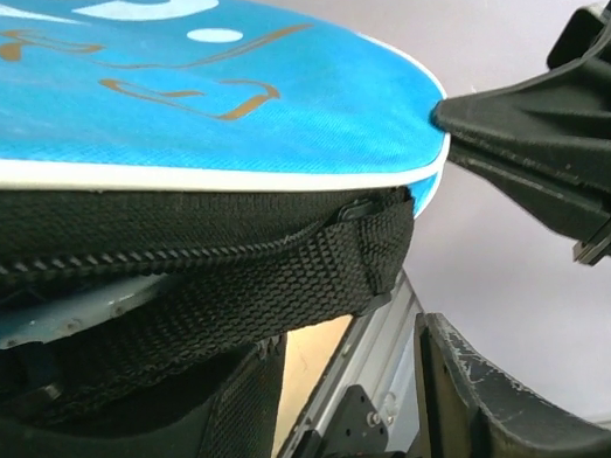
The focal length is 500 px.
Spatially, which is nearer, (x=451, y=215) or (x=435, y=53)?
(x=435, y=53)

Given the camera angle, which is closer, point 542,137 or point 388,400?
point 542,137

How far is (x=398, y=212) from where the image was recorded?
12.7 centimetres

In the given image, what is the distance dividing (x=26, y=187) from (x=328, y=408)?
15.27 inches

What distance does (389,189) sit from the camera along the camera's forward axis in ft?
0.405

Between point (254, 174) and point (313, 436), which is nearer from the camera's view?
point (254, 174)

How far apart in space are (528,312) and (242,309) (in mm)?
557

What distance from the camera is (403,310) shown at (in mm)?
595

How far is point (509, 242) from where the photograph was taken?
545 millimetres

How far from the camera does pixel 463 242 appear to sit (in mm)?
569

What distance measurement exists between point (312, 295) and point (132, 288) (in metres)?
0.037

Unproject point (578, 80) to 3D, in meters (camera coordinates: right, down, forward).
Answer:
(0.115, -0.063, 0.197)

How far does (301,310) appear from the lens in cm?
11.0

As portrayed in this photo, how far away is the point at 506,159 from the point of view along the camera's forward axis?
180mm

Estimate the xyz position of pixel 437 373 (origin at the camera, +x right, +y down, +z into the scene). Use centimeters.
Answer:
(2.8, 3.1, 10.4)

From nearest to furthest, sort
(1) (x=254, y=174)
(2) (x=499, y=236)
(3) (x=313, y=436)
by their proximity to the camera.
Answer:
(1) (x=254, y=174) < (3) (x=313, y=436) < (2) (x=499, y=236)

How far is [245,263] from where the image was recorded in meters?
0.100

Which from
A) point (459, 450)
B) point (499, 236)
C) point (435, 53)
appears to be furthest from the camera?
point (499, 236)

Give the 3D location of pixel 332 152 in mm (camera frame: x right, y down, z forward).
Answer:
(7, -18, 120)

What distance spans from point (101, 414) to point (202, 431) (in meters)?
0.017

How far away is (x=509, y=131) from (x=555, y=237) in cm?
40.2

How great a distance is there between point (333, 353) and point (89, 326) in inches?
15.50

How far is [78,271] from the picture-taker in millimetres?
80
